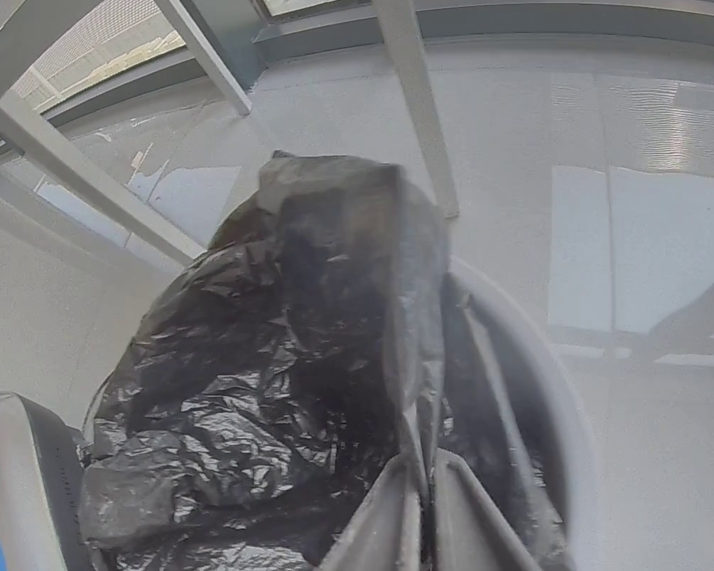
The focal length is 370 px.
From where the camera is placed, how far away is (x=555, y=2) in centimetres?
43.1

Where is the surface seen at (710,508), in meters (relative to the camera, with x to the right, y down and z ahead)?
(0.304, 0.211, 0.206)

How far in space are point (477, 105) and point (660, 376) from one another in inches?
16.83

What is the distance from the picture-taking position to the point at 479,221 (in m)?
0.409

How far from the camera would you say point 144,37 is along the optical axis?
2.689ft

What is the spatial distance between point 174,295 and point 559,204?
395 millimetres

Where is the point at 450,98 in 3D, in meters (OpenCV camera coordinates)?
(0.135, -0.285, 0.505)

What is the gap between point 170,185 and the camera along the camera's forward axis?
2.228 feet

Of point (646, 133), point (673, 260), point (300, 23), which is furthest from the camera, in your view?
point (300, 23)

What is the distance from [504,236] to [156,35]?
3.355 feet

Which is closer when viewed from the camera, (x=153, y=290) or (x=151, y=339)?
(x=151, y=339)

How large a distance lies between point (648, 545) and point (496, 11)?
74.0 cm

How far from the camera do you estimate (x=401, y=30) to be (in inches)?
8.75

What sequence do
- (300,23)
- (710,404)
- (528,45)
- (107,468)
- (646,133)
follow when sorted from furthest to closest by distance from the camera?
(300,23)
(528,45)
(646,133)
(710,404)
(107,468)

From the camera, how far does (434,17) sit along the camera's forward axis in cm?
53.0

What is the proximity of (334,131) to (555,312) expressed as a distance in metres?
0.429

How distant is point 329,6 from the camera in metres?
0.631

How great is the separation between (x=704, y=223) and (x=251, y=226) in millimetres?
458

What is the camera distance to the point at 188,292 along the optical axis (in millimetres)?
169

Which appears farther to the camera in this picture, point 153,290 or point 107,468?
point 153,290

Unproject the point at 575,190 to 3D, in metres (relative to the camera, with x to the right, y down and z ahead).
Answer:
(0.256, -0.112, 0.377)

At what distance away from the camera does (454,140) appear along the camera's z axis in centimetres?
47.1
